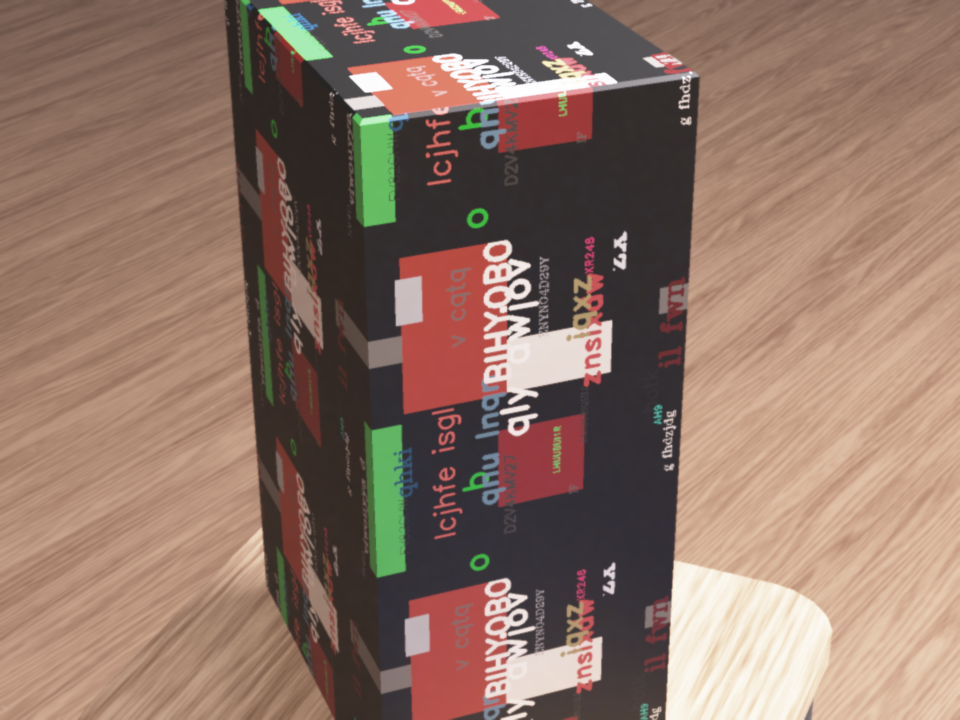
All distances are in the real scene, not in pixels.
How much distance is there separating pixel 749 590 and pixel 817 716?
32.8 centimetres

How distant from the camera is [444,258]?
1.109 ft

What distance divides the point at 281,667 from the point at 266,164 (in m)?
0.125

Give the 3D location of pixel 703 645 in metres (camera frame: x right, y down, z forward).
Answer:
(0.054, 0.069, 0.448)

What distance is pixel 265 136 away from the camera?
38.5cm

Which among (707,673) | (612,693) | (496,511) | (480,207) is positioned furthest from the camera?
(707,673)

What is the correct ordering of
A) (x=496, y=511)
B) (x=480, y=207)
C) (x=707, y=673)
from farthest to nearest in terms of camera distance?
(x=707, y=673)
(x=496, y=511)
(x=480, y=207)

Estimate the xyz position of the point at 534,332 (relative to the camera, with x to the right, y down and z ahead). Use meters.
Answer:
(0.010, -0.005, 0.353)

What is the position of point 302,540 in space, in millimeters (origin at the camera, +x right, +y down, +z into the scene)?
(-40, 41, 421)

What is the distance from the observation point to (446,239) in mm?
336

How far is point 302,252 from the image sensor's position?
373mm

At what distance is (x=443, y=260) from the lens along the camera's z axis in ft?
1.110

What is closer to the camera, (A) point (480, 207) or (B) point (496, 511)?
(A) point (480, 207)

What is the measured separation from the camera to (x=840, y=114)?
1396 mm

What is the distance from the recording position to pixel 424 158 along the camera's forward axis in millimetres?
328

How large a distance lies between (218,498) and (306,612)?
0.504 metres

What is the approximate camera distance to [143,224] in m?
1.224

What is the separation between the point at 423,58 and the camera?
348mm

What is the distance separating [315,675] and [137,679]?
0.139 ft

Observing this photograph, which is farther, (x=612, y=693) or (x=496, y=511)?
(x=612, y=693)

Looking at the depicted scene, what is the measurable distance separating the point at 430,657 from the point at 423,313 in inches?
3.08

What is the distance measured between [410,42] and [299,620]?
151 mm
